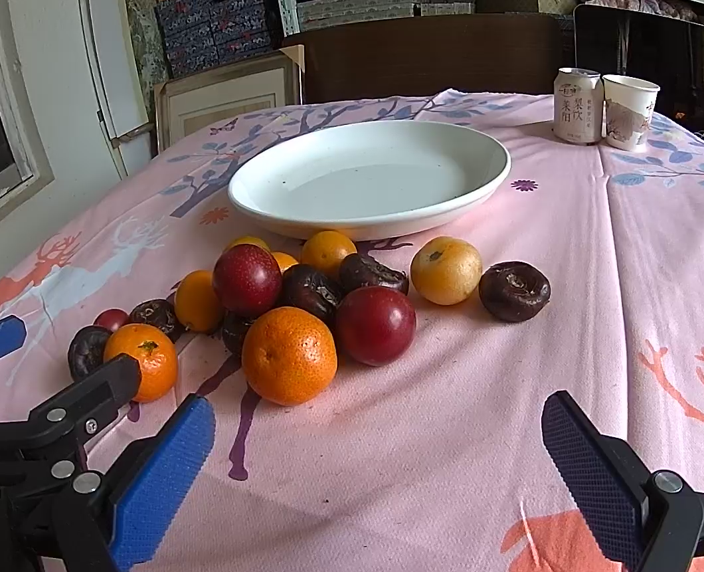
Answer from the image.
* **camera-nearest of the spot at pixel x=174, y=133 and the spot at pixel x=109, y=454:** spot at pixel x=109, y=454
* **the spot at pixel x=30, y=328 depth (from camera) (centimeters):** 29.0
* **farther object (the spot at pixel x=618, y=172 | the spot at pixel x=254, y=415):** spot at pixel x=618, y=172
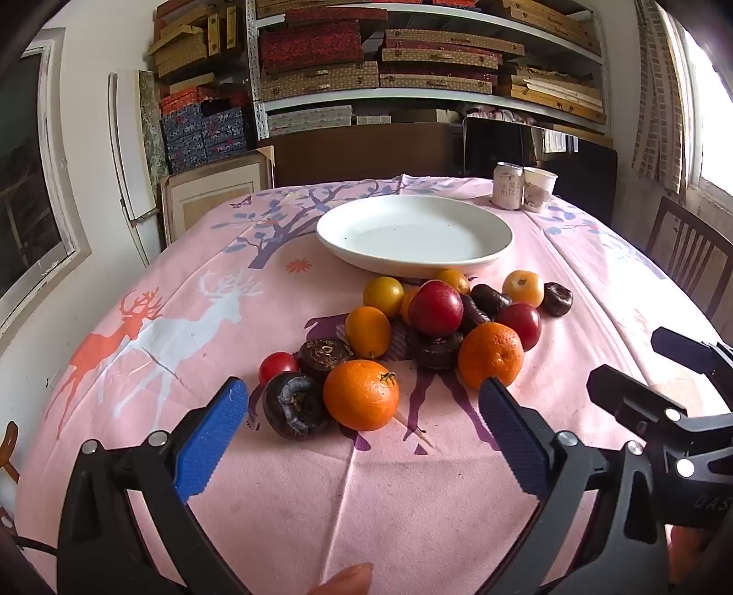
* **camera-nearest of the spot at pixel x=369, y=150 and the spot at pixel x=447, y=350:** spot at pixel x=447, y=350
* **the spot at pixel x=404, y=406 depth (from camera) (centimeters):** 17.8
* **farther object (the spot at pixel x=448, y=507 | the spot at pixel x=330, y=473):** spot at pixel x=330, y=473
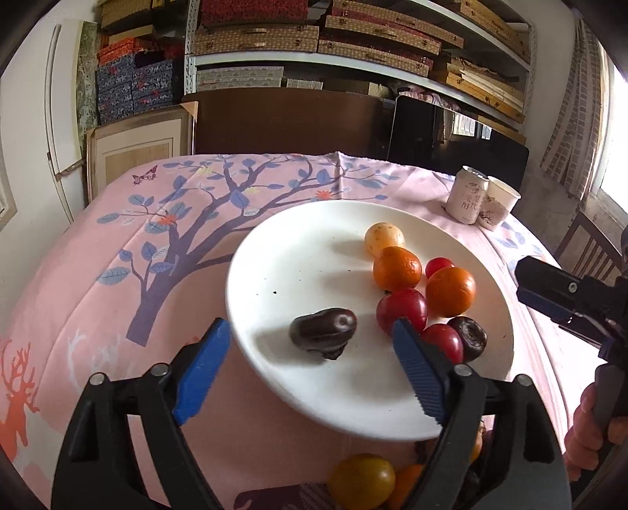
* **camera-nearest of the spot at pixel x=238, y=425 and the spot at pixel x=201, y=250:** spot at pixel x=238, y=425
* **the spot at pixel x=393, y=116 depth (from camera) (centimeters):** 91.5
